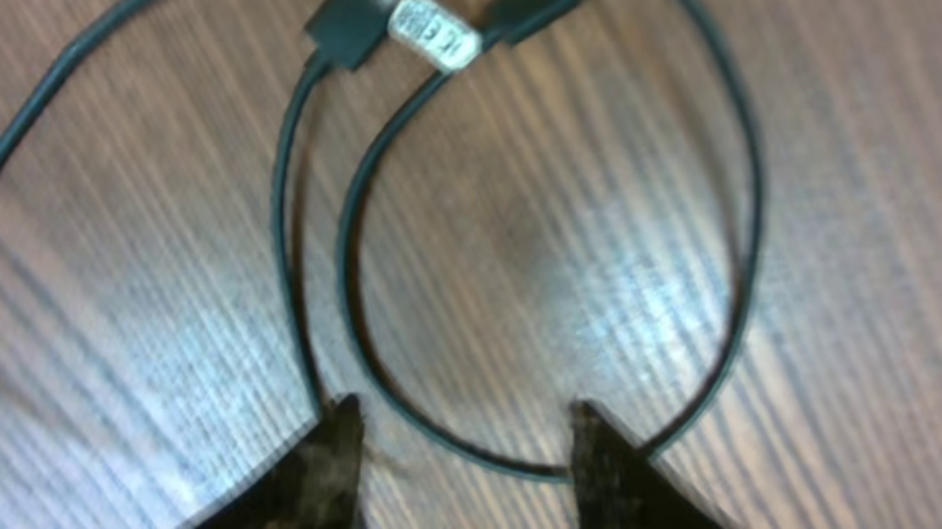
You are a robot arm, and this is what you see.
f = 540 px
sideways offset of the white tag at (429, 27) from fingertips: Left 1.0 cm.
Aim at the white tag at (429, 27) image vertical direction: Up.
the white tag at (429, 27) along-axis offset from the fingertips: 6.8 cm.
